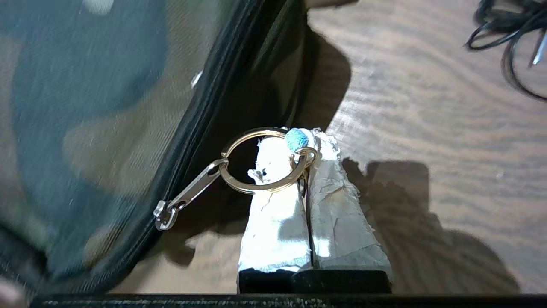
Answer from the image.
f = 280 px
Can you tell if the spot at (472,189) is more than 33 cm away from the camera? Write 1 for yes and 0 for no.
0
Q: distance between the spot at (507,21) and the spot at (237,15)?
Best guess: 26.3 cm.
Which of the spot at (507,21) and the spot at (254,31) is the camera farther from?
The spot at (507,21) is further.
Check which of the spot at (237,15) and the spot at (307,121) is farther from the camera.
Looks like the spot at (307,121).
